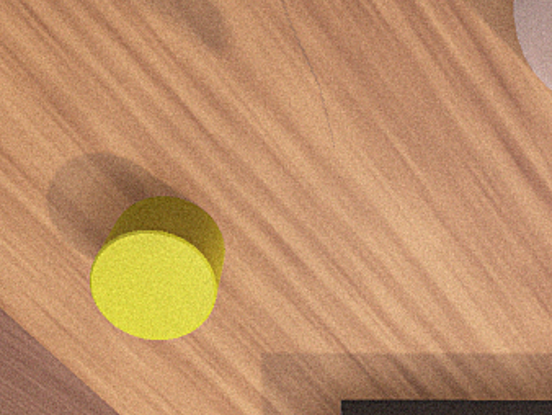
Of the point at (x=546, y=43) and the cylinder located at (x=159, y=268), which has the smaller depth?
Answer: The point at (x=546, y=43).
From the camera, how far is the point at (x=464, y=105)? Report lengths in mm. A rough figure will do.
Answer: 207 mm.
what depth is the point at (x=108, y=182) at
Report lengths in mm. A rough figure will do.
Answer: 221 mm.
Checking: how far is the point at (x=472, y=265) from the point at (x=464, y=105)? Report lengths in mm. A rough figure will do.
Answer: 57 mm.
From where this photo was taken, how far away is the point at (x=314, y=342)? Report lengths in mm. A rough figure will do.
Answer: 244 mm.
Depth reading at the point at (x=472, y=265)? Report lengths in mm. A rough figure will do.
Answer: 229 mm.
